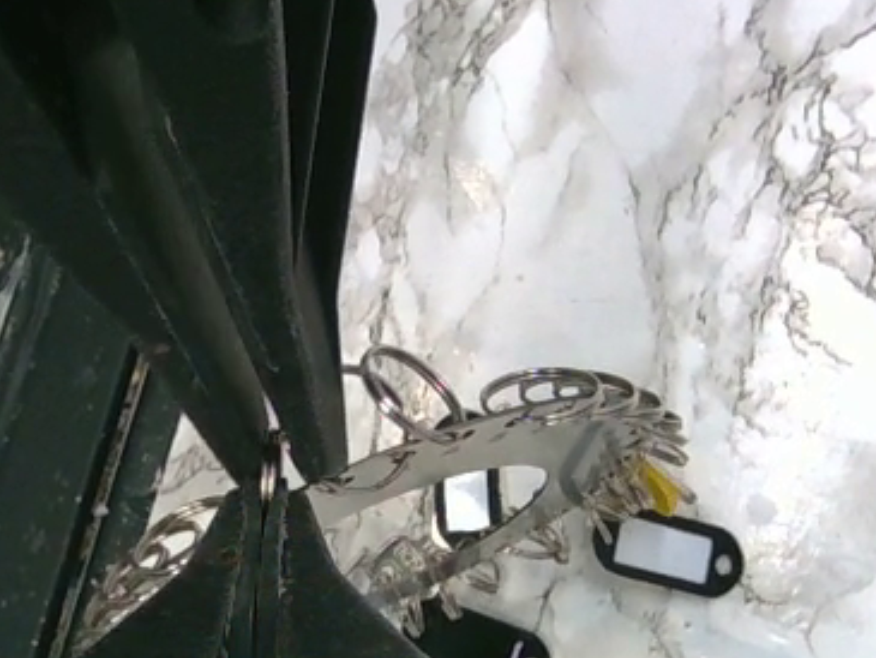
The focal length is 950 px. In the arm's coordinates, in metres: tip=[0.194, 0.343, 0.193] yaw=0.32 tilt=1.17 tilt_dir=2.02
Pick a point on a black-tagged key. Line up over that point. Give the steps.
Black-tagged key: at (690, 555)
Where the gripper would land: (448, 585)
Offset right in the picture ~ 0.077 m
Offset up in the picture ~ 0.006 m
Picture right, in the arm's axes = (cos(yaw), sin(yaw)) = (cos(0.32), sin(0.32)) = (0.949, 0.315)
Picture up, in the arm's axes = (-sin(yaw), cos(yaw)) = (-0.315, 0.949)
Move = offset right * picture right + offset up * picture up = 0.077 * (0.949, 0.315) + 0.006 * (-0.315, 0.949) = (0.071, 0.030) m
Target = tip + move = (0.194, 0.343) + (0.071, 0.030) = (0.265, 0.373) m
Length of the move = sqrt(0.071**2 + 0.030**2) = 0.077 m
Lined up before moving (within 0.02 m)? 0.077 >= 0.02, so no
